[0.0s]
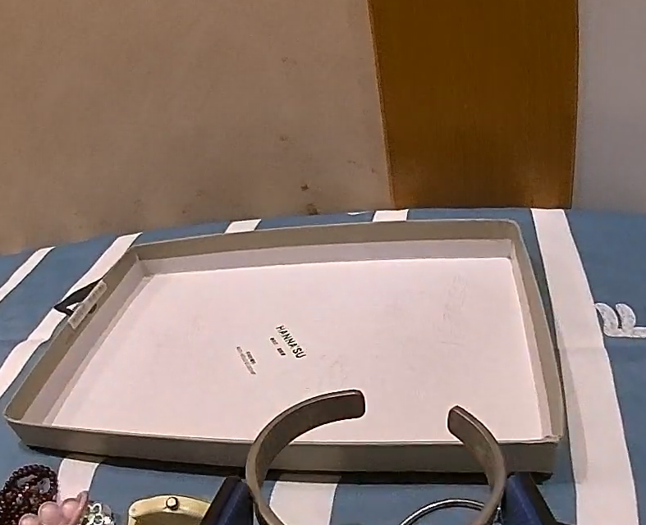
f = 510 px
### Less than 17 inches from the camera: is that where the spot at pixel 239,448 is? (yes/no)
yes

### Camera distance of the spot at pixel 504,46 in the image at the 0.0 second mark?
about 14.2 inches

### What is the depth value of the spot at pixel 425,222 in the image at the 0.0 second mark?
about 13.7 inches

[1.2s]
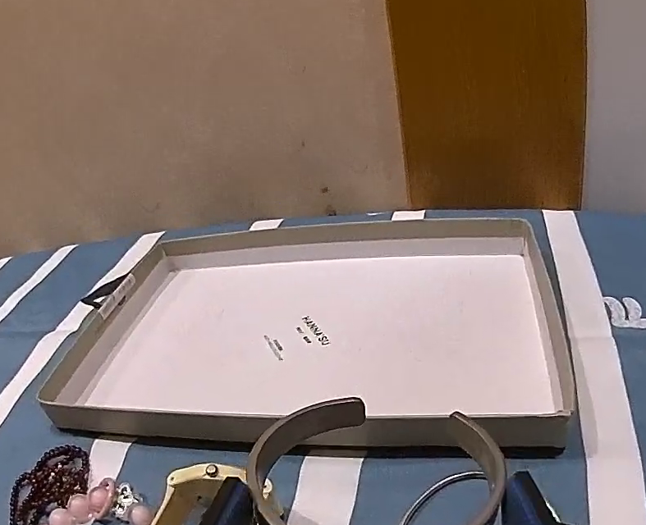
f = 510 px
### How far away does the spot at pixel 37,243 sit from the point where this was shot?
about 25.1 inches

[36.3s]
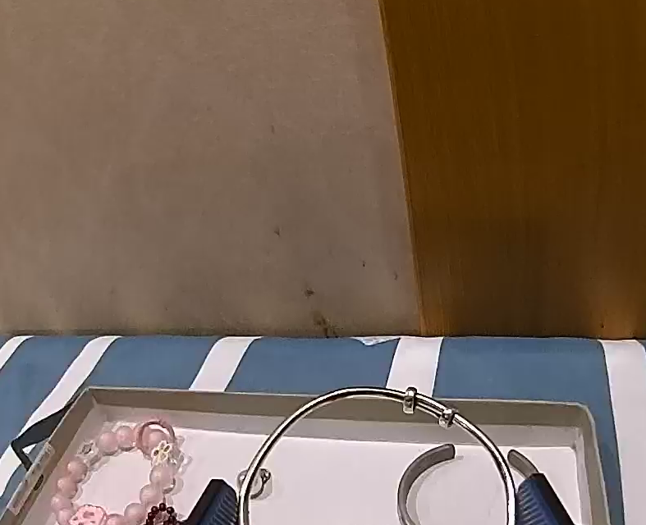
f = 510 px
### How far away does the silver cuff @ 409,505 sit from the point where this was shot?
about 8.3 inches

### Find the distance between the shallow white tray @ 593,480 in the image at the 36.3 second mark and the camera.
about 7.1 inches

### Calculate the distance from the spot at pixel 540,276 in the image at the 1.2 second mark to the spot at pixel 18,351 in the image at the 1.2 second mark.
about 16.3 inches

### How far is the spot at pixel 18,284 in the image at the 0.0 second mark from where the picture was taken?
about 18.6 inches

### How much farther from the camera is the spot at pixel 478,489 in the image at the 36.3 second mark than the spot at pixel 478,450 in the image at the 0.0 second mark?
3.3 inches

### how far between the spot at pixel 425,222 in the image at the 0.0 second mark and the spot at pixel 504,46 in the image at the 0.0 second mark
about 6.5 inches

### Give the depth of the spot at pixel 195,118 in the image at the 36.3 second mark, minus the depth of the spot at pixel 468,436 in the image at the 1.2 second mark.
7.6 inches

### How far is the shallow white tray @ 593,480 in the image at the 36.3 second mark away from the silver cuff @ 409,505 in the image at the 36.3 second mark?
about 3.4 inches

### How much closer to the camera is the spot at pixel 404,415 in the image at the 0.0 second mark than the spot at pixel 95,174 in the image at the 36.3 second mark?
5.5 inches

